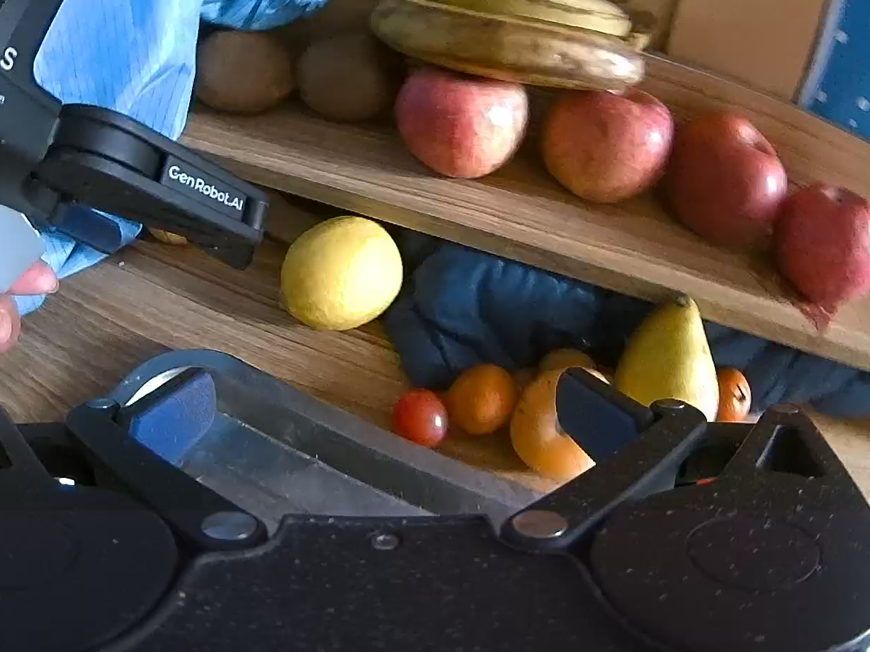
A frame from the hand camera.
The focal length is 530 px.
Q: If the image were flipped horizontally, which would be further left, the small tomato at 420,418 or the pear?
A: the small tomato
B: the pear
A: B
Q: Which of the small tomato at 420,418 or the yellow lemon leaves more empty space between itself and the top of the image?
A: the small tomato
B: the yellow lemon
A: A
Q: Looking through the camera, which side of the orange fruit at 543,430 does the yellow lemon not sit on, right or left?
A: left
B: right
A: B
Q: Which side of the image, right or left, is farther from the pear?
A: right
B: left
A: B
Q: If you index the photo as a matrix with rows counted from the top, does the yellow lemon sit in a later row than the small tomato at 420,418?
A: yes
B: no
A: B
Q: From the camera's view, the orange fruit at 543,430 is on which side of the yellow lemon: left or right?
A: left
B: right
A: B
